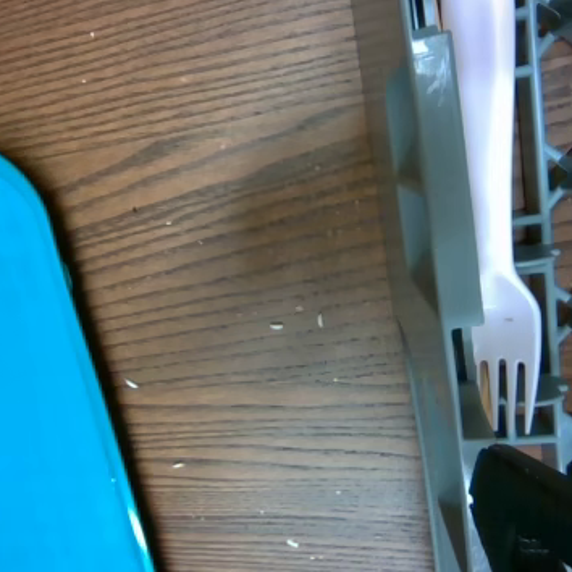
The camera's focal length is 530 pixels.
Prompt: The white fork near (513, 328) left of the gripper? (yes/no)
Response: no

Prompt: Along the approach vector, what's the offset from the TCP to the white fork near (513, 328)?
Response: Around 8.6 centimetres forward.

